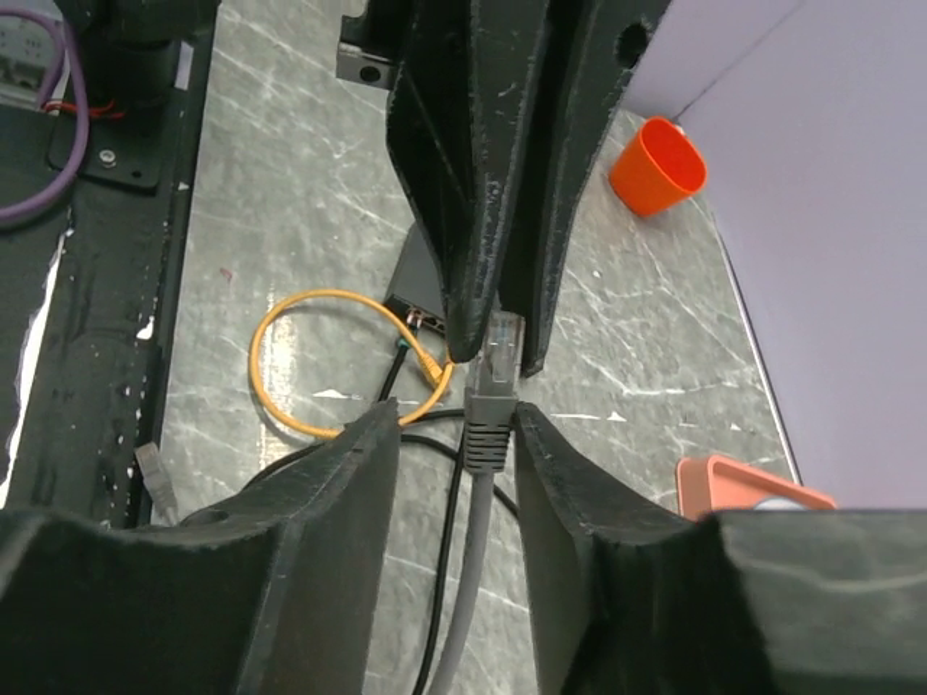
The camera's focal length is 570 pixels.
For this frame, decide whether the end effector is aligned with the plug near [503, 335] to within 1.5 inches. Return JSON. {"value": true}
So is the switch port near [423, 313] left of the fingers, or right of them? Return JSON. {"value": "left"}
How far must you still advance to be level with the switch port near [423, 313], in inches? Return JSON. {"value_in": 10.1}
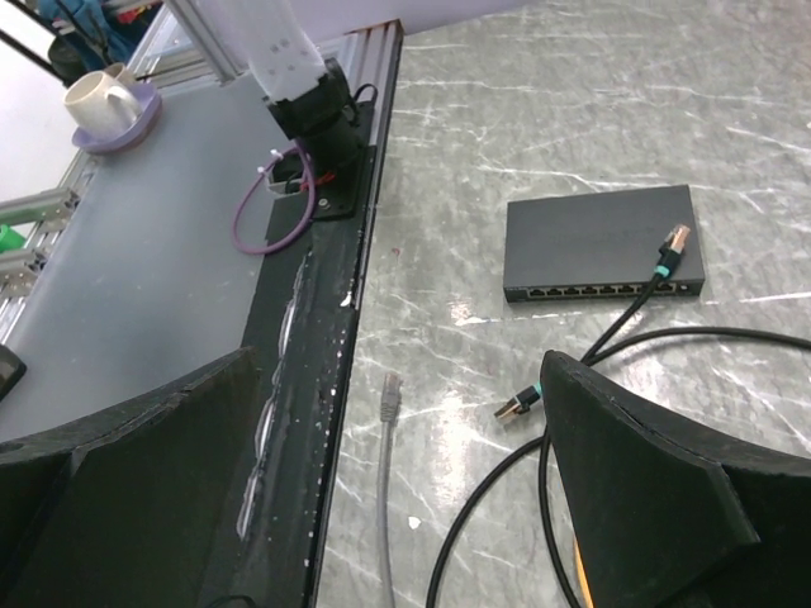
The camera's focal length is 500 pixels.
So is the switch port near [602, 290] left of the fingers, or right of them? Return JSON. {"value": "right"}
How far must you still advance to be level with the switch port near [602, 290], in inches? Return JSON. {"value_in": 7.7}
